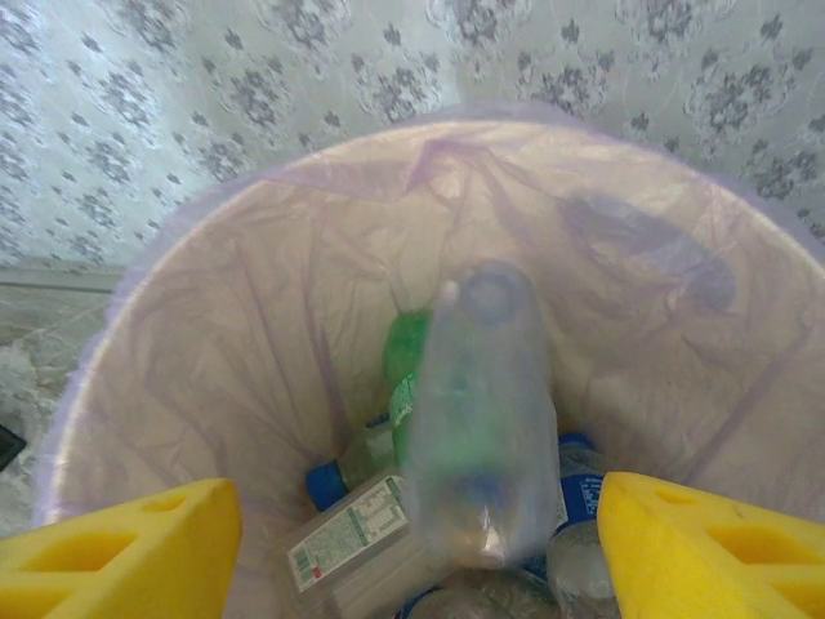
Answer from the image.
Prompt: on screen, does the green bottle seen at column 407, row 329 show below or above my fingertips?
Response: above

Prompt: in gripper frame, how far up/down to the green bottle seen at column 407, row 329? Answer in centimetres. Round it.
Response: down: 8

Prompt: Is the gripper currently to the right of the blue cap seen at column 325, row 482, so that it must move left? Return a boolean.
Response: true

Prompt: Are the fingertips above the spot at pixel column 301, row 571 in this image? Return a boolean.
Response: true

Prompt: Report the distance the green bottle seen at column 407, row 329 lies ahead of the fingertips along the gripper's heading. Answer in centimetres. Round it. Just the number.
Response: 22

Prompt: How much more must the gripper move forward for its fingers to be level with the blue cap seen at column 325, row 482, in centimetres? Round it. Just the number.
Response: 19

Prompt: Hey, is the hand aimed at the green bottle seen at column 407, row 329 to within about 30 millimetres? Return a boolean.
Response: false

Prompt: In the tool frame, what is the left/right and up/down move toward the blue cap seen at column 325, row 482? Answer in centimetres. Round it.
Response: left: 6, then down: 18

